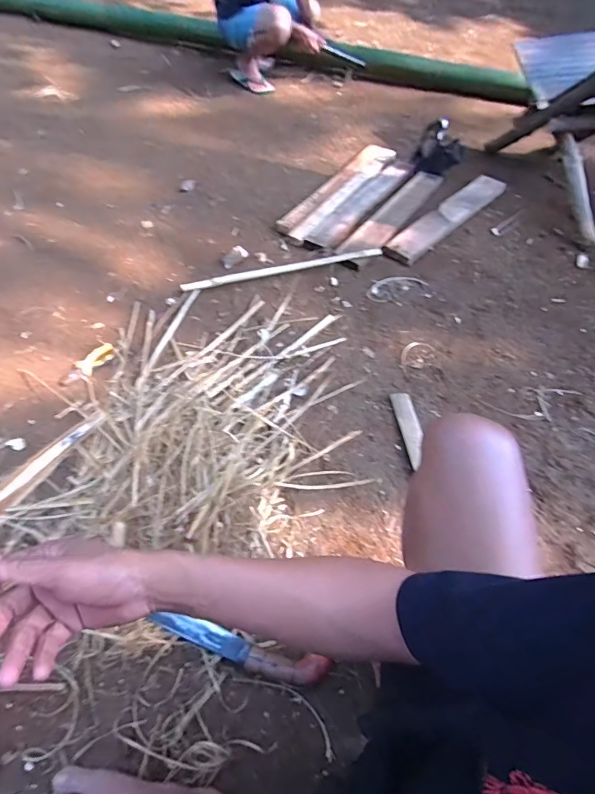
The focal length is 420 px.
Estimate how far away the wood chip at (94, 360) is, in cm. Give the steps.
Opposite edges: (79, 372), (113, 345)
Real span ~ 11.1 cm
Span in the image = sqrt((113 - 79)**2 + (372 - 345)**2) = 43 px
Depth = focal length * real span / span in the image = 420 * 11.1 / 43 = 108.4 cm
